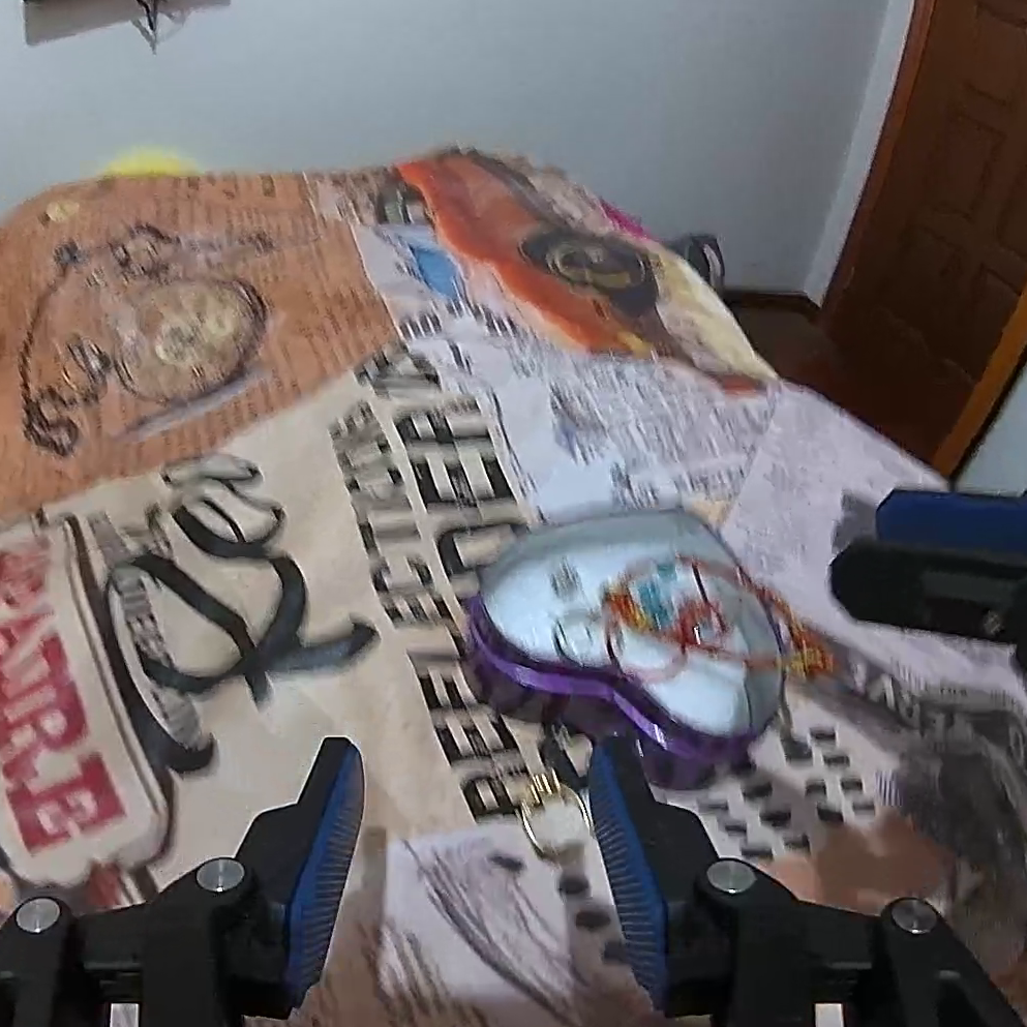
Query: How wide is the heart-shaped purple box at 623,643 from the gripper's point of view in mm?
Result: 99
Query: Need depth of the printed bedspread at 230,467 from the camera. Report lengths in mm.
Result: 294
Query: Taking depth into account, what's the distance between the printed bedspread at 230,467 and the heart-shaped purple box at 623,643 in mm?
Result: 211
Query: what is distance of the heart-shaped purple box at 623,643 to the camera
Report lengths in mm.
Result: 192
